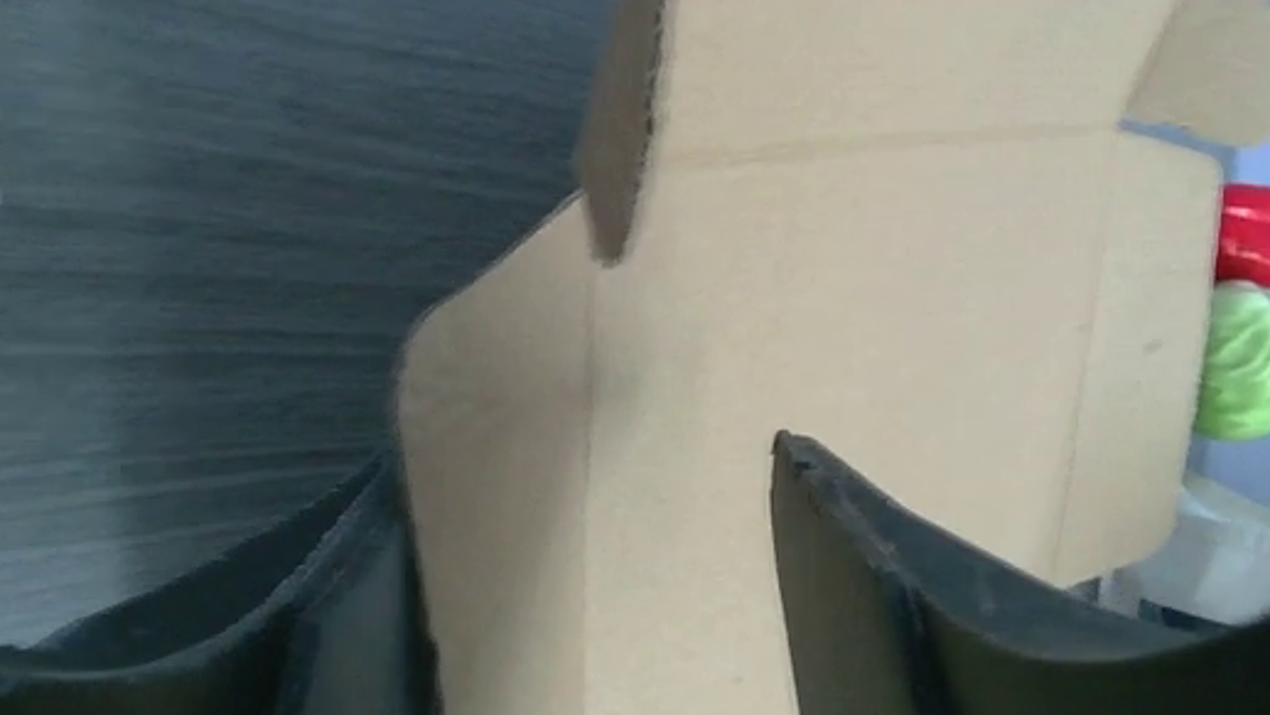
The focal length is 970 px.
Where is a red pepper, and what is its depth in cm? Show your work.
Pixel: (1261, 246)
Opposite edges: (1261, 185), (1261, 286)
Size in the image = 286 − 185 = 101 px
Real size ≈ 6.2 cm
Depth = focal length × real size ÷ size in the image = 970 × 6.2 ÷ 101 = 59.5 cm
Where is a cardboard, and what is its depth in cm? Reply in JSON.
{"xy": [873, 224], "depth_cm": 23.3}
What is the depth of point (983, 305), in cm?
27.5
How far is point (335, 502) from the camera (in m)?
0.107
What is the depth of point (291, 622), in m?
0.074
